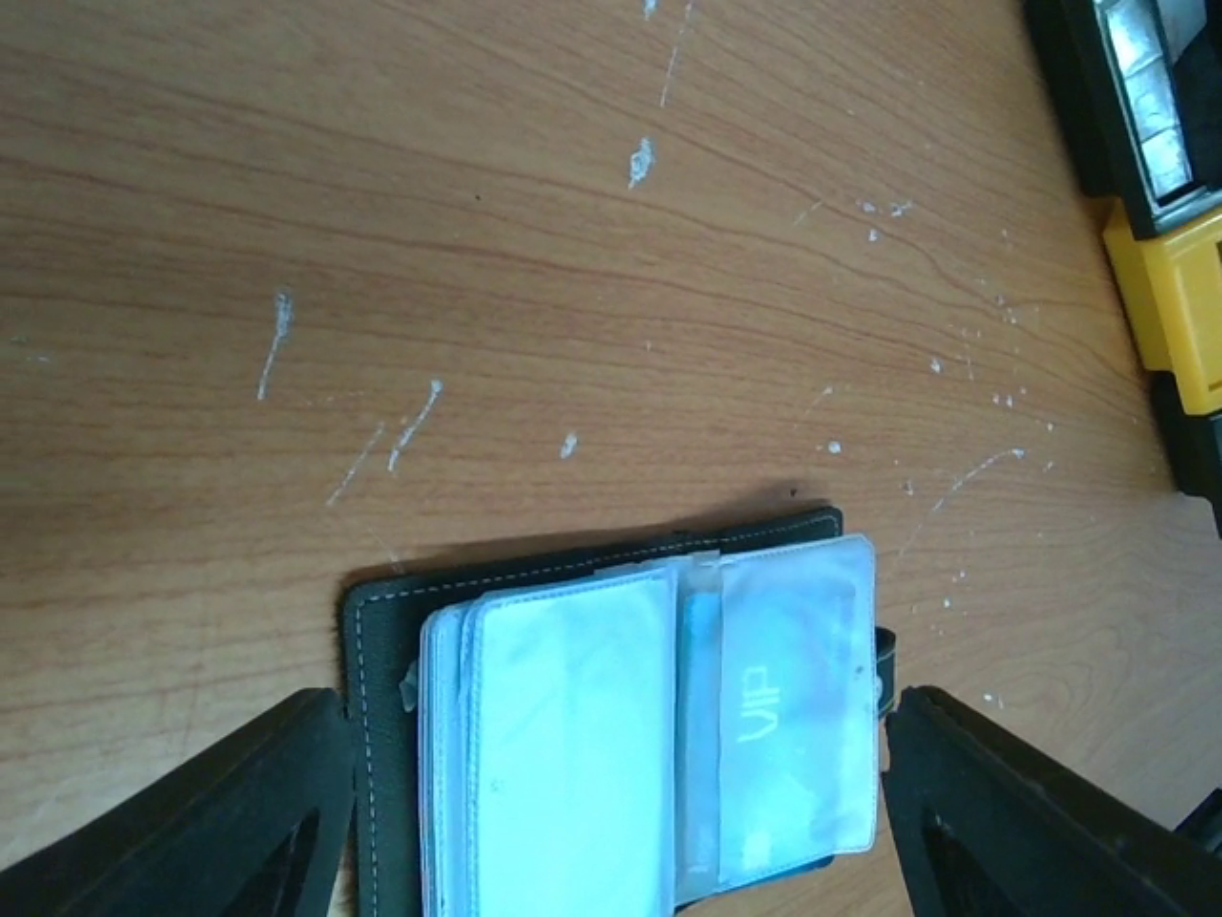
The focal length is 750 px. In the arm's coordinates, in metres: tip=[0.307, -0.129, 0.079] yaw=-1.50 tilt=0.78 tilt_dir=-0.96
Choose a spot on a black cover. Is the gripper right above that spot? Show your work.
Black cover: pixel (388, 610)
Where the gripper would land: (416, 634)
Offset right in the picture ≈ -0.002 m
Offset up in the picture ≈ 0.004 m
Picture right, in the arm's axes = (cos(yaw), sin(yaw)) = (cos(-1.50), sin(-1.50)) = (0.071, -0.997)
Picture up, in the arm's axes = (-sin(yaw), cos(yaw)) = (0.997, 0.071)
Move = offset right * picture right + offset up * picture up = -0.002 * (0.071, -0.997) + 0.004 * (0.997, 0.071) = (0.004, 0.002) m
Target = tip + move = (0.307, -0.129) + (0.004, 0.002) = (0.311, -0.127) m
Length of the move = sqrt(0.004^2 + 0.002^2) = 0.004 m
Lined up (within 0.02 m)? 0.004 < 0.02, so yes
